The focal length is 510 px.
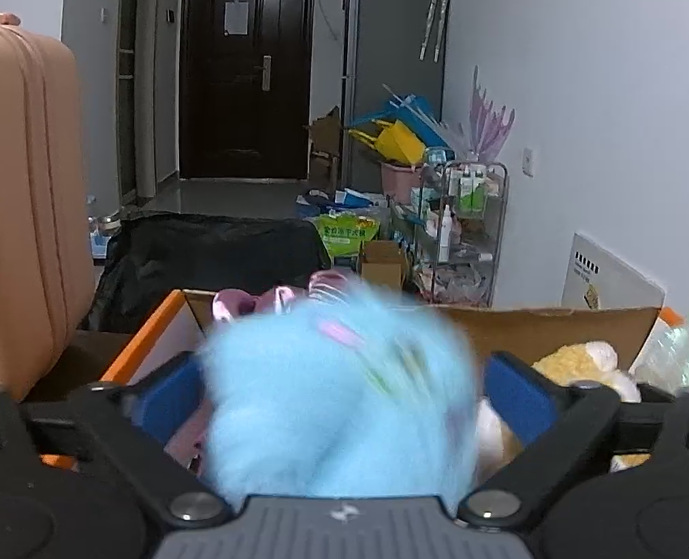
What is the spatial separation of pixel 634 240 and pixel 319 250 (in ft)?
2.361

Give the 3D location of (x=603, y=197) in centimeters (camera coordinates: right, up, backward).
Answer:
(66.0, 19.8, -116.8)

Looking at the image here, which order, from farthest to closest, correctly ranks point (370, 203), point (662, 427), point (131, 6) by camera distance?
point (131, 6)
point (370, 203)
point (662, 427)

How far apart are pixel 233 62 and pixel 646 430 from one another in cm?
461.2

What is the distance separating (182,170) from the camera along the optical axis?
4515mm

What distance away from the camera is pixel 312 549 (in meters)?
0.055

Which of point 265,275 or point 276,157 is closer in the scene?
point 265,275

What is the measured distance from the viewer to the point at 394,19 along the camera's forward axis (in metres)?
2.505

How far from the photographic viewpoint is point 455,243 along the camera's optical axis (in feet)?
6.303

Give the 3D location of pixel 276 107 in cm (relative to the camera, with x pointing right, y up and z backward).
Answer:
(-60.8, 152.3, -433.6)

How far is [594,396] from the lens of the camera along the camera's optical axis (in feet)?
0.316

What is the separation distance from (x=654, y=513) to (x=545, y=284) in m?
1.578

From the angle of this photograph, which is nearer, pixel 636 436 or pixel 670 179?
pixel 636 436

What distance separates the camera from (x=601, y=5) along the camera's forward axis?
1.067m

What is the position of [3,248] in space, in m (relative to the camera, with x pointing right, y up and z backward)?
(-0.183, 0.013, -0.229)

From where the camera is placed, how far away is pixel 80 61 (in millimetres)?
2250

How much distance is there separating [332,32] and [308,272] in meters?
3.760

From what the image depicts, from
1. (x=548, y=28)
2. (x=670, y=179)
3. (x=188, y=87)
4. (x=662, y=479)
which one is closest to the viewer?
(x=662, y=479)

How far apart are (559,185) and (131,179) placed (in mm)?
3069

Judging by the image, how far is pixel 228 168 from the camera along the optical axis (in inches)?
177.90

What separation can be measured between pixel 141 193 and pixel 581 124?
325.3 cm

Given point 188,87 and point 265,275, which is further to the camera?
point 188,87

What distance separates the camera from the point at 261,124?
14.380 ft
